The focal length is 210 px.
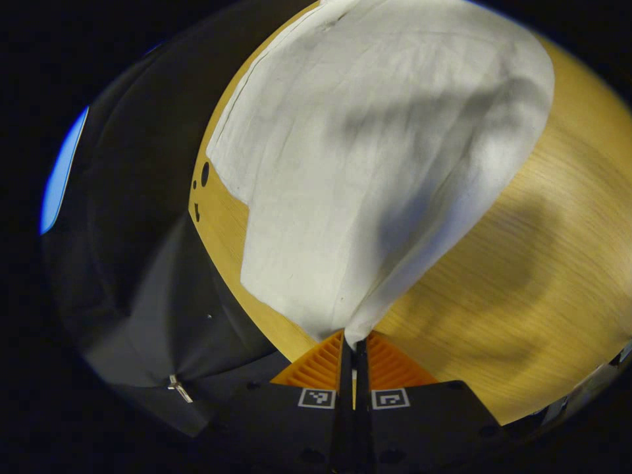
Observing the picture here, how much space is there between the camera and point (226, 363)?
401 mm

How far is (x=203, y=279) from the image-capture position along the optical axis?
445 millimetres

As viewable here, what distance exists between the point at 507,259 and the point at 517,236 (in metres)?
0.013

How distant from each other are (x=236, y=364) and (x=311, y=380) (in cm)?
48.3

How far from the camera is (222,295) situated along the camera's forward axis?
0.472 meters

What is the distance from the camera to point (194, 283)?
16.74 inches

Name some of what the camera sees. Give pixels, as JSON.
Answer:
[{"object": "wooden counter", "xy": [547, 263]}, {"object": "trousers", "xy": [356, 152]}]

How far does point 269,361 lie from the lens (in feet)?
1.474

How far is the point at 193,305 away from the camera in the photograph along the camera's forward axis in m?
0.417

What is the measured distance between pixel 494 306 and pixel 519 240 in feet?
0.129

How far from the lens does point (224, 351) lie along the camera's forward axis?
0.416 m

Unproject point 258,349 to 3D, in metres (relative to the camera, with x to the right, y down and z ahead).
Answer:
(-0.165, 0.325, 0.464)

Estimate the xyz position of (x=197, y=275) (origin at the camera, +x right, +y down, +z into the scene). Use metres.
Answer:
(-0.282, 0.098, 0.433)

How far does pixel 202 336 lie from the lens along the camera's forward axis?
15.91 inches
